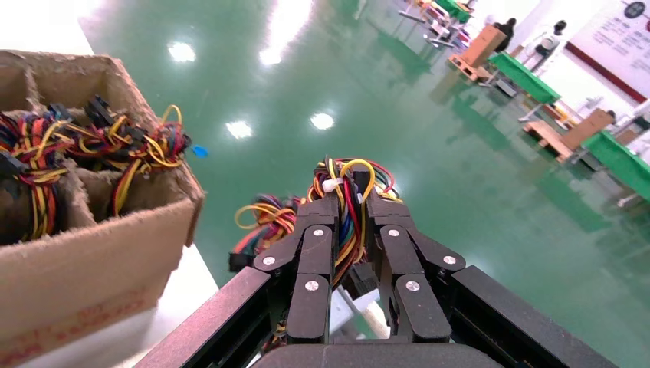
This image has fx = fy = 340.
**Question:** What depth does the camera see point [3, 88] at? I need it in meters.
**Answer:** Roughly 0.381 meters.

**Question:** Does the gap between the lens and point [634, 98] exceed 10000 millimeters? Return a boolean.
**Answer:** false

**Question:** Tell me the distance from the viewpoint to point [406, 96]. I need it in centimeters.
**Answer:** Somewhere near 367.1 centimeters.

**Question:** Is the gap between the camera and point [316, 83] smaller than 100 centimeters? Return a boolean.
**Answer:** false

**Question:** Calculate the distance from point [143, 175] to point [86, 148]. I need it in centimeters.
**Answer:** They're about 6.4 centimeters apart.

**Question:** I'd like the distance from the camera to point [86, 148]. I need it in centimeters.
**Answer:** Around 36.2 centimeters.

